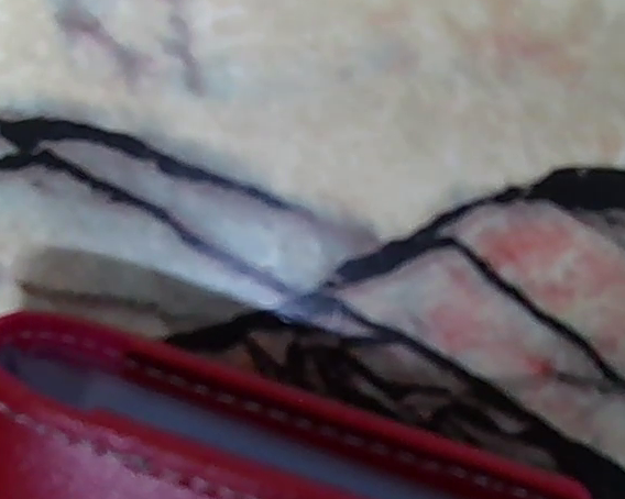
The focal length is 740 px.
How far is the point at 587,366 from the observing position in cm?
7.5

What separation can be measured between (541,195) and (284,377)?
0.114ft

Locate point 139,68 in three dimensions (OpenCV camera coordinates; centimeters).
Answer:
(-1.8, -2.0, 7.6)

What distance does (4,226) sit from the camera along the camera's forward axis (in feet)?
0.277

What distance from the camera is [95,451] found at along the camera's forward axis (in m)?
0.073

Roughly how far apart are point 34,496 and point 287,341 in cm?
3.5

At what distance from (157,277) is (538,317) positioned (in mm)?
42

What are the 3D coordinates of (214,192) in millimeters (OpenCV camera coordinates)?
(-10, -6, 78)

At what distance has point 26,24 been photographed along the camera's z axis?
0.252 feet

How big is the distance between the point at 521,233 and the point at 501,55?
0.059 feet

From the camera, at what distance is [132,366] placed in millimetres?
81

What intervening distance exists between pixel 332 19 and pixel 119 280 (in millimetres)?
38

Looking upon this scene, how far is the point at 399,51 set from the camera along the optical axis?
7.0 cm

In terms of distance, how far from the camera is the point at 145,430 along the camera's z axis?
0.240ft

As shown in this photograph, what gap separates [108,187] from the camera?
80 millimetres

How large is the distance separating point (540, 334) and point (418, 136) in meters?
0.024

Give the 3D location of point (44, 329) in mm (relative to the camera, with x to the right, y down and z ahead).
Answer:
(-31, 9, 82)

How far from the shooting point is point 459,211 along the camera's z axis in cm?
7.3
